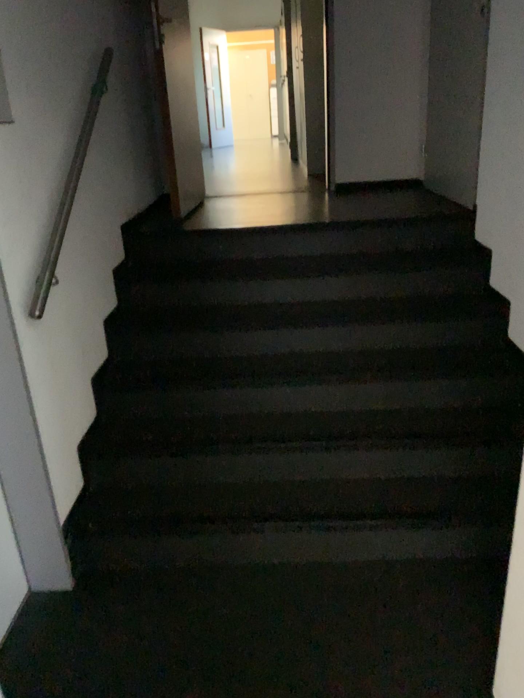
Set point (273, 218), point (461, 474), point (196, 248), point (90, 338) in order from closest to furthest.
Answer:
point (461, 474)
point (90, 338)
point (196, 248)
point (273, 218)

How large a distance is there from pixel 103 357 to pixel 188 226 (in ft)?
3.63

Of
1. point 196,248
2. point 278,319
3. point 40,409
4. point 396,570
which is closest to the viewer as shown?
point 40,409

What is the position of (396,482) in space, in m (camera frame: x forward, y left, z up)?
(2.27, -0.52, -0.55)

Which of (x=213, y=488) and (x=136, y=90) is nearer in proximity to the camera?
(x=213, y=488)

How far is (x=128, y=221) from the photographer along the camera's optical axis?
330 cm

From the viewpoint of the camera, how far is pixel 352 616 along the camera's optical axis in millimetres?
1934

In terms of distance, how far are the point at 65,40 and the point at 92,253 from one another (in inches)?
33.7

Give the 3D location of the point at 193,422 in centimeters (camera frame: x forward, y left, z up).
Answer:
(248, 28, -34)

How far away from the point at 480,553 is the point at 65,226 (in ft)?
6.44

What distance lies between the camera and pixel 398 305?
110 inches

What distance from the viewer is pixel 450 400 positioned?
2.50m

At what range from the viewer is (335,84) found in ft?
12.9

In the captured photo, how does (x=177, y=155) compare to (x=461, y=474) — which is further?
(x=177, y=155)

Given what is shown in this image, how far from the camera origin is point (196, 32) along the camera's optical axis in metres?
3.81

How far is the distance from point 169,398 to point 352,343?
0.87m

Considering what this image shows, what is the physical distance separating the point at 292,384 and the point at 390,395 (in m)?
0.43

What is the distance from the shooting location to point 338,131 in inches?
160

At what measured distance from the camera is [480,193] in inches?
110

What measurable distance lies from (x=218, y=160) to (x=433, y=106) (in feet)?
5.11

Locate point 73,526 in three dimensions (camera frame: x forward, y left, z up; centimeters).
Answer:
(215, 69, -68)

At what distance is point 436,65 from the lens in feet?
11.2

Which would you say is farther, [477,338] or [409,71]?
[409,71]
